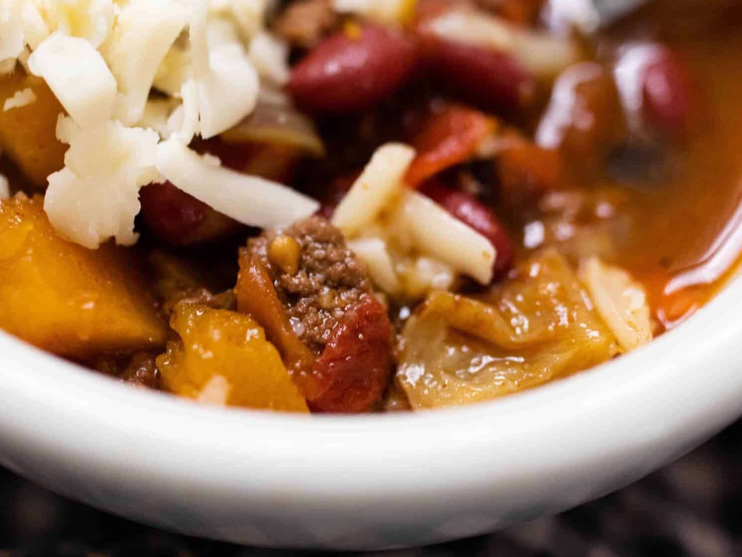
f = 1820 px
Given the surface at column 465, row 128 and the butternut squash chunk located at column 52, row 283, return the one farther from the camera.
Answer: The surface at column 465, row 128
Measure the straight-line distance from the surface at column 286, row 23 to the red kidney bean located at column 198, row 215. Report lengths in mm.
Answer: 35 mm
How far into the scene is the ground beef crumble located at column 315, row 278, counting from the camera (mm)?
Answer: 173 mm
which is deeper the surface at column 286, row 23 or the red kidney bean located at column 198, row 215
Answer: The surface at column 286, row 23
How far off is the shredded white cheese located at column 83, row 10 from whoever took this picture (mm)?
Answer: 172 mm
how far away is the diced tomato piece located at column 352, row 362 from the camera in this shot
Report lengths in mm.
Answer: 168 mm
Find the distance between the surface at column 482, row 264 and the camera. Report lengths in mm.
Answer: 180 mm
